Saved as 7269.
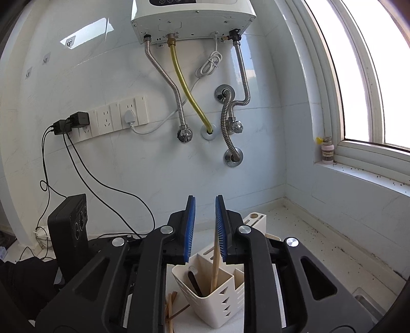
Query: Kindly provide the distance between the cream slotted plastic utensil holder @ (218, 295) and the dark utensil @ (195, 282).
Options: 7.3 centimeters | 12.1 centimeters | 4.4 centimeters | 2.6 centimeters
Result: 7.3 centimeters
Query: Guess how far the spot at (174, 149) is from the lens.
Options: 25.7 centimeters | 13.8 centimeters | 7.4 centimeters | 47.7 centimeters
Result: 47.7 centimeters
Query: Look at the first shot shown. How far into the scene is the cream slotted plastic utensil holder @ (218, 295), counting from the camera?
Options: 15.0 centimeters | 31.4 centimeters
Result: 15.0 centimeters
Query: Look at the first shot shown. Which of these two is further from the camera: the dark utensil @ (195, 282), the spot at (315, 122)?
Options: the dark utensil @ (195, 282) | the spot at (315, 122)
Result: the spot at (315, 122)
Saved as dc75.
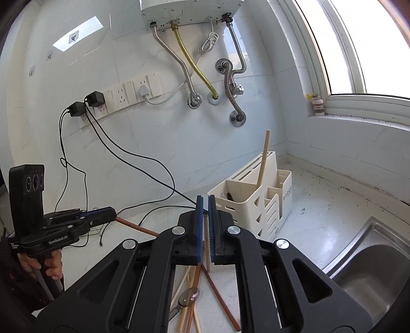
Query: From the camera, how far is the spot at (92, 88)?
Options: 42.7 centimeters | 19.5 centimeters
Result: 42.7 centimeters
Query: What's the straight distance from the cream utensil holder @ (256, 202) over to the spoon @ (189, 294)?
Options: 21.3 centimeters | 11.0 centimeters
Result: 21.3 centimeters
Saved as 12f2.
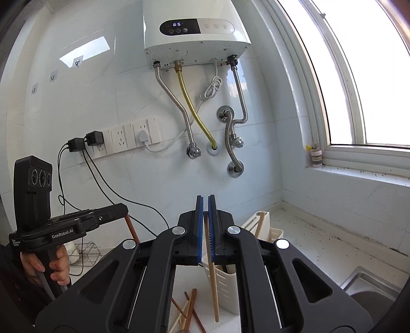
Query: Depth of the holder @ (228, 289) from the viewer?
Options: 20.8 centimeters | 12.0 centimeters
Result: 20.8 centimeters
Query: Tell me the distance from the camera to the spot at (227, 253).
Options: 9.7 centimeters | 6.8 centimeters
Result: 6.8 centimeters
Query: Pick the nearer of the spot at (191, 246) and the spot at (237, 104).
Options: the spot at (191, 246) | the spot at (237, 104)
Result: the spot at (191, 246)
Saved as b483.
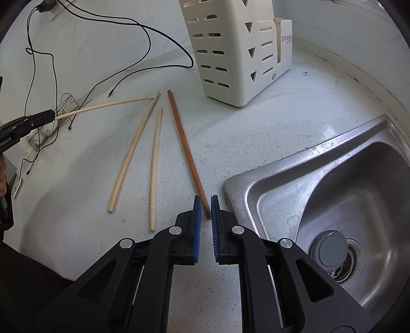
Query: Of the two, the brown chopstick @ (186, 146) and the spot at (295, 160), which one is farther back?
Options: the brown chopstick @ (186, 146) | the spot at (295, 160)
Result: the brown chopstick @ (186, 146)
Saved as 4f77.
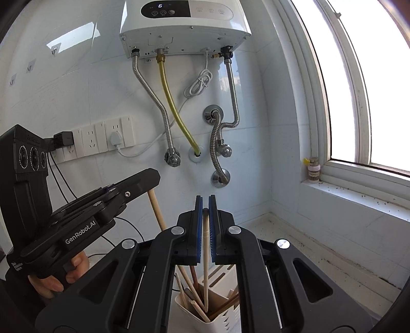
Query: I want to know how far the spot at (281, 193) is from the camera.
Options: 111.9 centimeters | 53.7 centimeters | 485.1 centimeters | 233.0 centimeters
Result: 53.7 centimeters
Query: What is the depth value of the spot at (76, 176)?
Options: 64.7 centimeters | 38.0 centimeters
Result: 38.0 centimeters
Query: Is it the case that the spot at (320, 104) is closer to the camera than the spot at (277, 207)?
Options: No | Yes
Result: Yes
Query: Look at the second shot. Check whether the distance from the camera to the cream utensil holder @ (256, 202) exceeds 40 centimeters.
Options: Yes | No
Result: No
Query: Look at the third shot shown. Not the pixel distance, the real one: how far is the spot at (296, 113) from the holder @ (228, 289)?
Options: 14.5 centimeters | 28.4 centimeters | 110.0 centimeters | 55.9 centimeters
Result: 55.9 centimeters
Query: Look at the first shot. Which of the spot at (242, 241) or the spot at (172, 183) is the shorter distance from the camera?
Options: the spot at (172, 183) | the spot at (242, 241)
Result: the spot at (242, 241)
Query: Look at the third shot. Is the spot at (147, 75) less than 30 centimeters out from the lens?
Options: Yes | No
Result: No
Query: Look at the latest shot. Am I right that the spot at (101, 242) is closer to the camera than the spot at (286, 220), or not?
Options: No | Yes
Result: Yes
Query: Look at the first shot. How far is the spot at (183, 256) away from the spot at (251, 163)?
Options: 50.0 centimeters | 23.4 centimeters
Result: 50.0 centimeters
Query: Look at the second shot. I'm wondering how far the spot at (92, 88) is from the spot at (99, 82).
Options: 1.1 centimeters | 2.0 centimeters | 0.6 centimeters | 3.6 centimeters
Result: 3.6 centimeters
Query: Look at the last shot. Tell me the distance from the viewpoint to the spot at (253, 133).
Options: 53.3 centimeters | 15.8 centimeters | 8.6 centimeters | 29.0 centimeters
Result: 53.3 centimeters
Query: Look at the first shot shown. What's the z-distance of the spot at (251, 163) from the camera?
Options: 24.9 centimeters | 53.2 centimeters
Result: 53.2 centimeters
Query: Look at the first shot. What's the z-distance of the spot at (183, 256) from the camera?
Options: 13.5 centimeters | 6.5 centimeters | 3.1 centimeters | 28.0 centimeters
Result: 6.5 centimeters
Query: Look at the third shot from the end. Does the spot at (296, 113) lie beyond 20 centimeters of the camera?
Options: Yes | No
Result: Yes
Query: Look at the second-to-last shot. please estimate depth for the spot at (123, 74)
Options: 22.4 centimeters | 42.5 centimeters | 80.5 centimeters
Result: 42.5 centimeters
